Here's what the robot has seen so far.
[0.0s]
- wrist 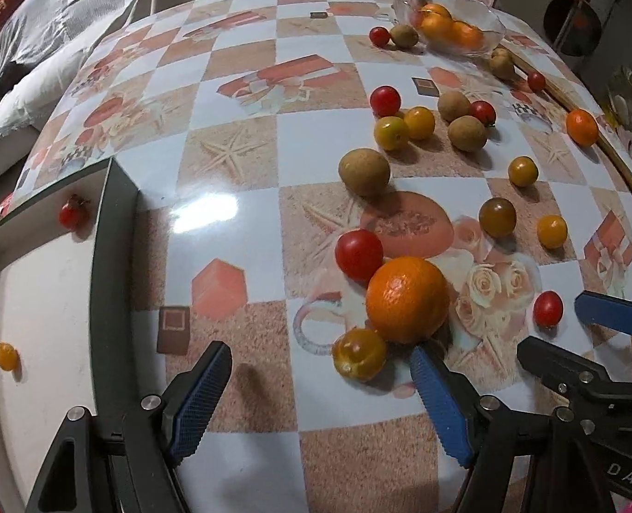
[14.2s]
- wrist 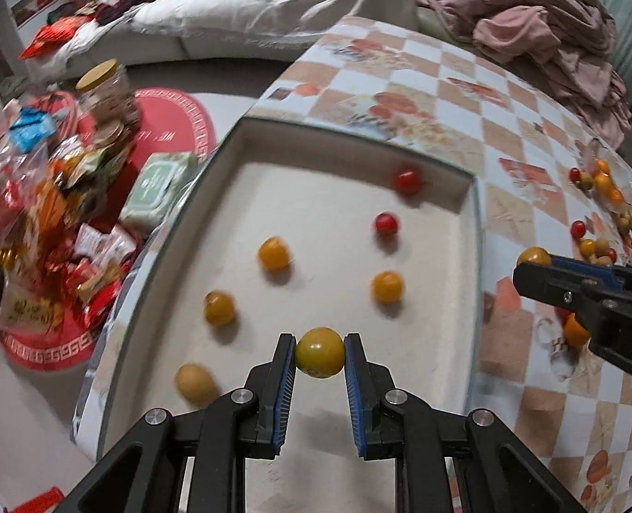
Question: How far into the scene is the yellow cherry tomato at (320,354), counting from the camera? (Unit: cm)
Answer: 10.7

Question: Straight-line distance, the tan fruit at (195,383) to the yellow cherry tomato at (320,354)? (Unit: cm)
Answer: 8.6

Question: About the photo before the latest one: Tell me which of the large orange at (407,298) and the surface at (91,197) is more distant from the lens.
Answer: surface at (91,197)

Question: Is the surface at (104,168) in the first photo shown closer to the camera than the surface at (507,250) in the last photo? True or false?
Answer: True.

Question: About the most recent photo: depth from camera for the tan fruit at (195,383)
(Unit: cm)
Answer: 14.2

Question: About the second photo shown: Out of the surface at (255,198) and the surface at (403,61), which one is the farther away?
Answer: surface at (403,61)

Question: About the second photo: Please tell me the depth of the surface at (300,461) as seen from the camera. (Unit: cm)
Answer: 14.3

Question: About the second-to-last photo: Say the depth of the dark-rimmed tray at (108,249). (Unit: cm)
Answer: 12.0

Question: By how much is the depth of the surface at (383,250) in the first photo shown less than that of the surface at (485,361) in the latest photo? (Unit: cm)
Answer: 5.1

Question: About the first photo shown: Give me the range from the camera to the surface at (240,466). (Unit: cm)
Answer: 10.7

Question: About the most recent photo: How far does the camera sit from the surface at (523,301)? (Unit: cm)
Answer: 20.0

